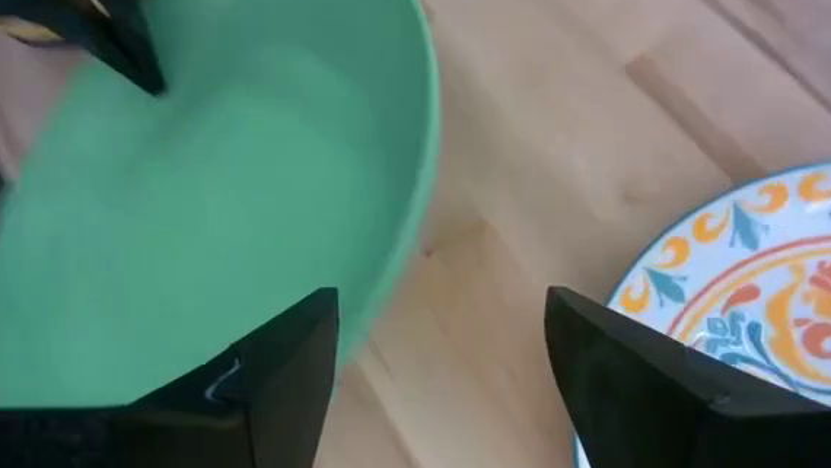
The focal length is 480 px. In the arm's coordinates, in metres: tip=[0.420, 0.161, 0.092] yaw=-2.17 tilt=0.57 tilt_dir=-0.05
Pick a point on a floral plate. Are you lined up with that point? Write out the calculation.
Floral plate: at (780, 289)
Going straight down, the gripper lands at: (515, 297)
Gap right in the picture ≈ 0.097 m
Gap up in the picture ≈ 0.003 m
Picture right, in the arm's axes = (cos(yaw), sin(yaw)) = (cos(-2.17), sin(-2.17)) = (-0.564, -0.826)
Picture up, in the arm's axes = (-sin(yaw), cos(yaw)) = (0.826, -0.564)
Move = gap right * picture right + gap up * picture up = 0.097 * (-0.564, -0.826) + 0.003 * (0.826, -0.564) = (-0.052, -0.082) m
Target = tip + move = (0.420, 0.161) + (-0.052, -0.082) = (0.368, 0.079) m
Distance to move = sqrt((-0.052)^2 + (-0.082)^2) = 0.097 m
Lined up (within 0.02 m)? 0.097 >= 0.02, so no
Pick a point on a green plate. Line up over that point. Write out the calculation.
Green plate: at (199, 187)
Going straight down, the gripper lands at: (515, 297)
Gap right in the picture ≈ -0.166 m
Gap up in the picture ≈ 0.057 m
Picture right, in the arm's axes = (cos(yaw), sin(yaw)) = (cos(-2.17), sin(-2.17)) = (-0.564, -0.826)
Picture up, in the arm's axes = (-sin(yaw), cos(yaw)) = (0.826, -0.564)
Move = gap right * picture right + gap up * picture up = -0.166 * (-0.564, -0.826) + 0.057 * (0.826, -0.564) = (0.141, 0.105) m
Target = tip + move = (0.420, 0.161) + (0.141, 0.105) = (0.561, 0.266) m
Distance to move = sqrt(0.141^2 + 0.105^2) = 0.176 m
Lined up to begin with (within 0.02 m)? 0.176 >= 0.02, so no
